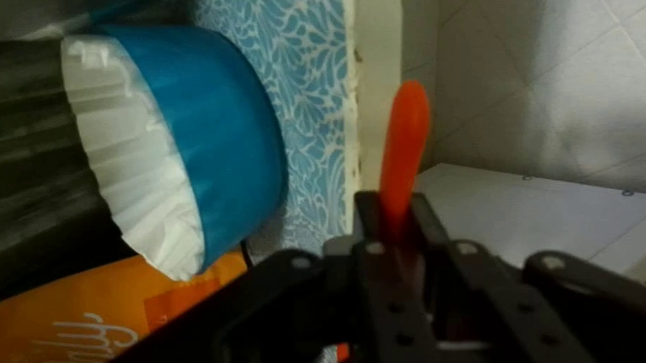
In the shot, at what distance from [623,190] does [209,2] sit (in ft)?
1.444

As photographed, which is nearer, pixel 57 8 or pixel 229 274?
pixel 57 8

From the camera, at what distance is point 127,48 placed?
0.193 meters

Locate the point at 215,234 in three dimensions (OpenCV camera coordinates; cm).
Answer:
(-4.3, 2.1, 20.5)

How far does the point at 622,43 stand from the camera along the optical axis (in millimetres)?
456

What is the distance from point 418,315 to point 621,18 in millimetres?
451

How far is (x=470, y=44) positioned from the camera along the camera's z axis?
1.917ft

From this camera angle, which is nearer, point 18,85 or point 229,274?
point 18,85

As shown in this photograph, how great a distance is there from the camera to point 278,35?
0.192 meters

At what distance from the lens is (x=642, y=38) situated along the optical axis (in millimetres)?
443

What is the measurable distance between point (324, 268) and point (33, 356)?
0.235m

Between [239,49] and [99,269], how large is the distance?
0.136 m

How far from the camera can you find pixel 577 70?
19.57 inches

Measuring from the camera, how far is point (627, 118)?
1.564 feet

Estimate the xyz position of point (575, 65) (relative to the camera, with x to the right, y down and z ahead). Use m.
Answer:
(0.233, -0.107, 0.497)

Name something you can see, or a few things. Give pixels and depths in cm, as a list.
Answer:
- shelf [299,73]: 19.0 cm

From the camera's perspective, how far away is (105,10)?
0.706 feet

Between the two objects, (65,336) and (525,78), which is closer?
(65,336)
